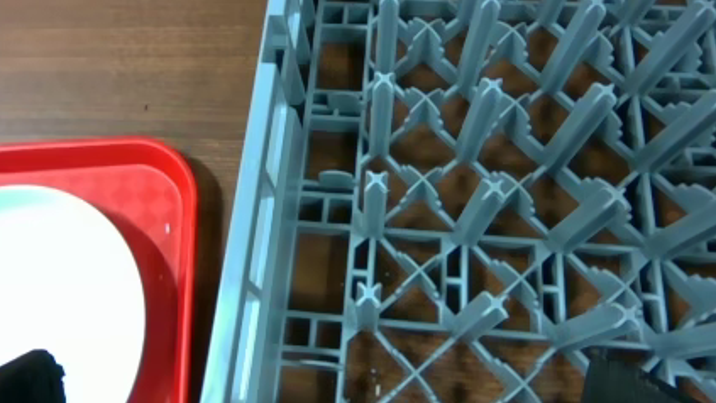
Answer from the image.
Is point (518, 380) nearer than 60 centimeters to the camera or not?
(a) No
(b) Yes
b
At what distance from the camera does the grey rack at (547, 215) appear?
(a) 57.7 centimeters
(b) 33.2 centimeters
b
Depth of point (173, 354) from the viewer?
(a) 132.4 centimeters
(b) 64.0 centimeters
(c) 30.9 centimeters
c
